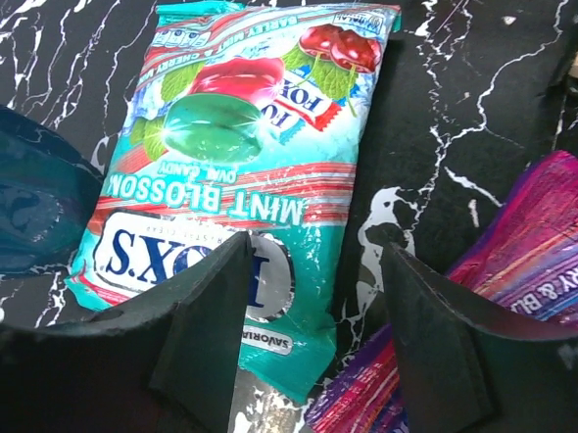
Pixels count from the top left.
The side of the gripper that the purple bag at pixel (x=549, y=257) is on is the right.
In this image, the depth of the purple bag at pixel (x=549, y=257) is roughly 0.12m.
